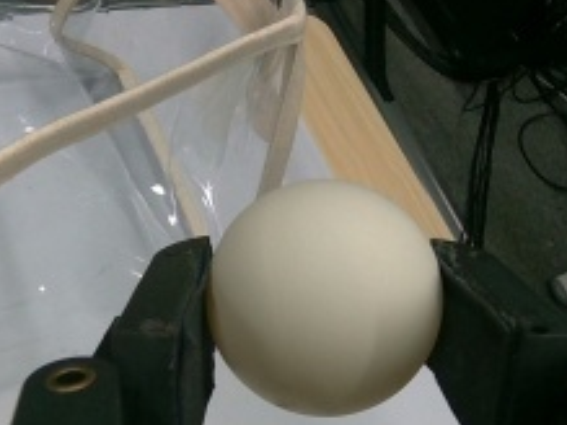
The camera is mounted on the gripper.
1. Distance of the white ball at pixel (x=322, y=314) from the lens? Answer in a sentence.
Seen from the camera, the white ball at pixel (x=322, y=314) lies at a depth of 83 mm.
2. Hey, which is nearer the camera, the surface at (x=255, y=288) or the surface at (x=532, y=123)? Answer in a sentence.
Depth-wise, of the surface at (x=255, y=288) and the surface at (x=532, y=123), the nearer is the surface at (x=255, y=288).
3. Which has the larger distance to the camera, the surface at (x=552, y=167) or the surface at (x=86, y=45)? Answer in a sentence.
Between the surface at (x=552, y=167) and the surface at (x=86, y=45), the one lying at greater depth is the surface at (x=552, y=167).
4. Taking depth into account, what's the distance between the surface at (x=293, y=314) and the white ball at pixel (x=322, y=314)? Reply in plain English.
Straight-line distance, the surface at (x=293, y=314) to the white ball at pixel (x=322, y=314): 4 mm.
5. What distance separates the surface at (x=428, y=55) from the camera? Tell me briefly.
The surface at (x=428, y=55) is at a depth of 1615 mm.
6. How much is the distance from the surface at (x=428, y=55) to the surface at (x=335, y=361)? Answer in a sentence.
The distance of the surface at (x=428, y=55) from the surface at (x=335, y=361) is about 1648 mm.
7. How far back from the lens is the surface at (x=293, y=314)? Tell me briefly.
The surface at (x=293, y=314) sits 83 mm from the camera.
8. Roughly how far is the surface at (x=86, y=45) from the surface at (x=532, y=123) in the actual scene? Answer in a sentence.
distance from the surface at (x=86, y=45) to the surface at (x=532, y=123) is roughly 1512 mm
